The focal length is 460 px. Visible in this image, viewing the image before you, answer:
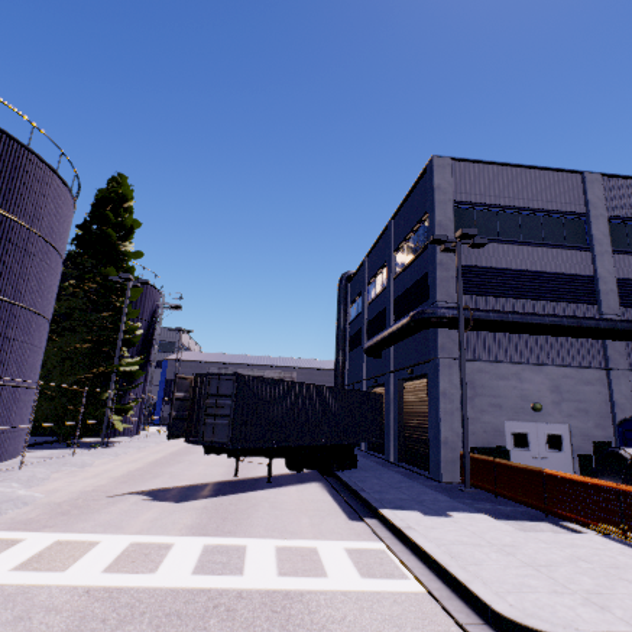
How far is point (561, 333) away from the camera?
2025cm

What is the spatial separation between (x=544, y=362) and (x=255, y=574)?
57.7ft

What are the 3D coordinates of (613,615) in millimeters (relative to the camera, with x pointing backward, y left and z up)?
(-6450, -3909, -3884)

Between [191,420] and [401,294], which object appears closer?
[191,420]

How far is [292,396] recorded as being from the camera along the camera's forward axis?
60.6ft

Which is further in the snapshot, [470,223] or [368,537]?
[470,223]

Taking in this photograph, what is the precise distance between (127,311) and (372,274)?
17.9 metres

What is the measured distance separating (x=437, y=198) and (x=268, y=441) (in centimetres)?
1368

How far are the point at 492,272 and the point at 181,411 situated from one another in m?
15.1

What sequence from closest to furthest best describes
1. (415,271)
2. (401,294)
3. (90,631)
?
(90,631) < (415,271) < (401,294)

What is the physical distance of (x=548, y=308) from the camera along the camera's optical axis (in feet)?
71.6

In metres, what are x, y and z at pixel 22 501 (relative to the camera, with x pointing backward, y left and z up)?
(-12.33, 7.51, -4.68)

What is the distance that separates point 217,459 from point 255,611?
19599 millimetres

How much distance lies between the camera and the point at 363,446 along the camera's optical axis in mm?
35242

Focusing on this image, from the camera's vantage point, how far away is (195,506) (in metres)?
13.1

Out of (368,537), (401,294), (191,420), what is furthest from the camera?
(401,294)

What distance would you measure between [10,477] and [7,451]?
15.1ft

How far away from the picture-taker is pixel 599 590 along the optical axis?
7.36 m

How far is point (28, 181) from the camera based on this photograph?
18.4m

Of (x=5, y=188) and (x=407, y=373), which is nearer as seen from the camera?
(x=5, y=188)

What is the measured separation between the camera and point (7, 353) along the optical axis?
18.3 m

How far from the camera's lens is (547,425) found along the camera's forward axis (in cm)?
2084

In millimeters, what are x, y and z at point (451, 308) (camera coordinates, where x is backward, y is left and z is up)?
(-19834, -5831, 376)
